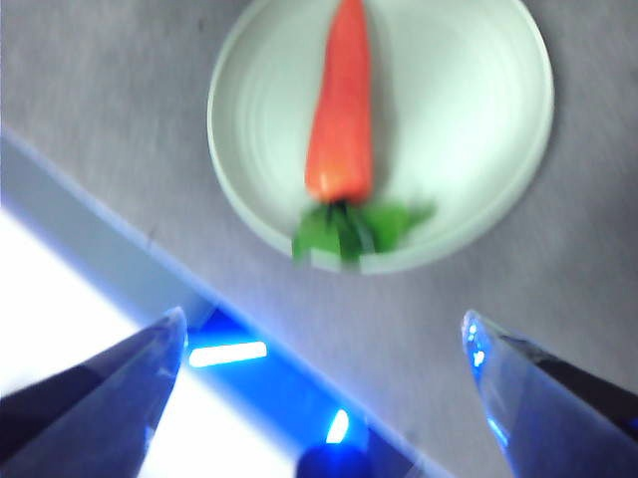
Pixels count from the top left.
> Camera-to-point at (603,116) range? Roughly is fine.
26 centimetres
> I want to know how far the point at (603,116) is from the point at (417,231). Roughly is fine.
12 centimetres
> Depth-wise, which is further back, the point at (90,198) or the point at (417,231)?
the point at (90,198)
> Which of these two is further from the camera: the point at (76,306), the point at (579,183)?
the point at (76,306)
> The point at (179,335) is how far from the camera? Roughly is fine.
10 centimetres
